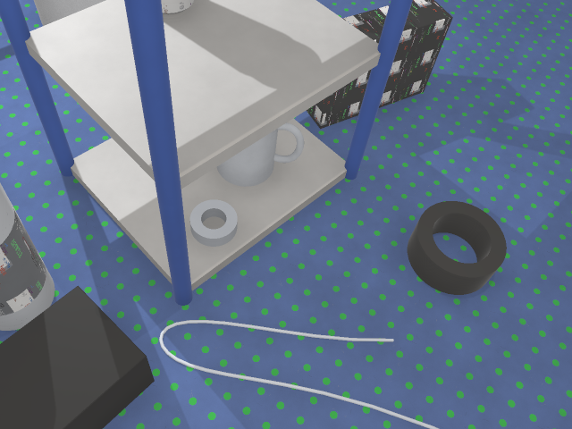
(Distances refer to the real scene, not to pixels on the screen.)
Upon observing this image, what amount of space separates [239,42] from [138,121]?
6.15 inches

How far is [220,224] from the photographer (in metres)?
0.718

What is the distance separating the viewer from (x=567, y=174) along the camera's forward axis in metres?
0.848

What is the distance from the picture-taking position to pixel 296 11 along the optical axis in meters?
0.650

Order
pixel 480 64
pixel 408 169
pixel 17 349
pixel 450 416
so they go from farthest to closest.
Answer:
pixel 480 64 > pixel 408 169 > pixel 450 416 > pixel 17 349

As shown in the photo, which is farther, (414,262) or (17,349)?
(414,262)

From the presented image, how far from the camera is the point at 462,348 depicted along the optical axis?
669 millimetres

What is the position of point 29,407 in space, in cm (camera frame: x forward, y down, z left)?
(51.1, 17.8, 23.7)

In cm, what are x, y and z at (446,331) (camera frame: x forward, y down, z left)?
(68.0, 14.4, -19.8)

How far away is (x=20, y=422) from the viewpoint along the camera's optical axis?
1.649 feet

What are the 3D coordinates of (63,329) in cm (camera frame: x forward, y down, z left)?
(55.6, 11.6, 22.5)

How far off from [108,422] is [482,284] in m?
0.472

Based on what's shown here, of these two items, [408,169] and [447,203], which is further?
[408,169]

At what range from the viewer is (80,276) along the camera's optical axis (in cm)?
67.7

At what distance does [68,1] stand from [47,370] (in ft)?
1.873

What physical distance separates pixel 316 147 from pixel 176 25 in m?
0.280

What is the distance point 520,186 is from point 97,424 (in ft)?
2.151

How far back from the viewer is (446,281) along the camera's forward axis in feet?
2.259

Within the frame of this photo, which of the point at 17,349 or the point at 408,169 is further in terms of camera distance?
the point at 408,169

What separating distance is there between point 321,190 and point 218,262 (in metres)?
0.183

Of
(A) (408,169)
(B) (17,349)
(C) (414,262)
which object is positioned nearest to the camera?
(B) (17,349)

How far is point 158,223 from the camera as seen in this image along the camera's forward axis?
71.0 cm

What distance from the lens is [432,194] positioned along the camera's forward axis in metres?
0.801
